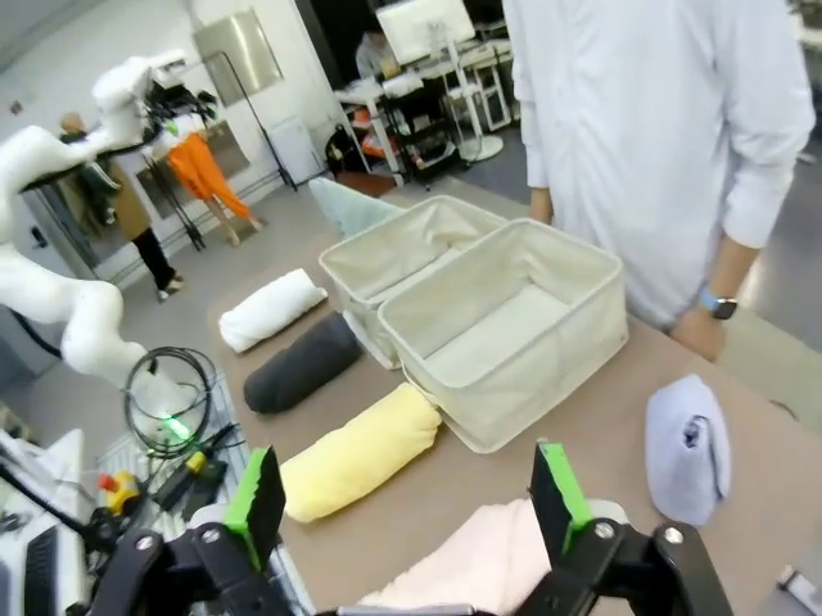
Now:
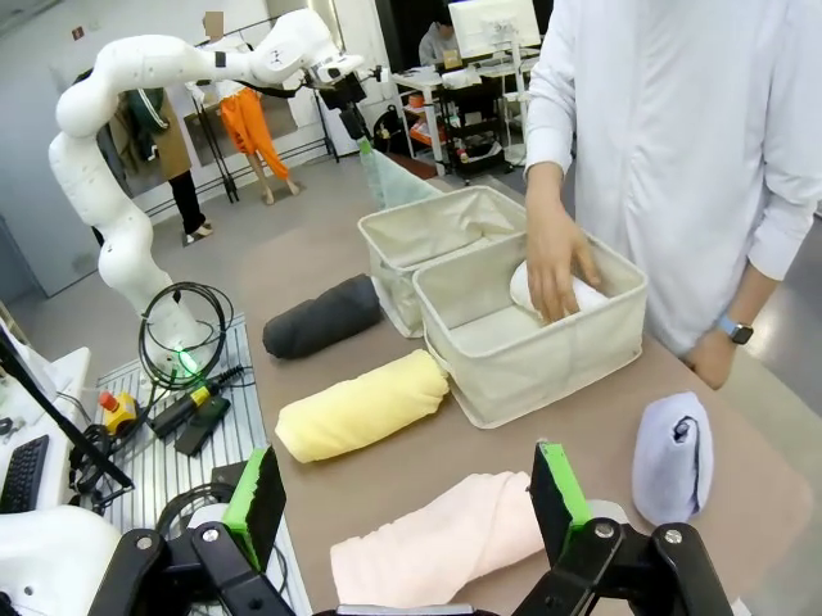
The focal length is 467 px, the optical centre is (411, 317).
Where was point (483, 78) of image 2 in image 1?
[425, 81]
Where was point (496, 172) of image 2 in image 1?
[455, 171]
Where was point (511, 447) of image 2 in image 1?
[516, 467]
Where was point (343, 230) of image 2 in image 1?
[308, 265]
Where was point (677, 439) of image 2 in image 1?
[688, 443]
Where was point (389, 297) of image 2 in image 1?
[365, 329]
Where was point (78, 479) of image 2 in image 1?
[94, 565]
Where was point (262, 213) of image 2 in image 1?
[231, 256]
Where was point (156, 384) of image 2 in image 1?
[151, 456]
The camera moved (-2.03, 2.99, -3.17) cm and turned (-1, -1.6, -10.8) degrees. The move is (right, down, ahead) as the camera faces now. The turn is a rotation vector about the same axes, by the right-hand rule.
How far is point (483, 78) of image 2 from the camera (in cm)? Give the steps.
In image 1: (425, 81)
Lens distortion: too large to triangulate
Estimated depth: about 282.7 cm
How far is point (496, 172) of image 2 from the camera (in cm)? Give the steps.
In image 1: (455, 171)
Lens distortion: small
Without the rotation = (455, 171) rotated by (1, 1.6, 10.8) degrees = (496, 174)
Parallax in y = 174 - 172 = 2 px, too small to triangulate
Estimated depth: about 332.6 cm
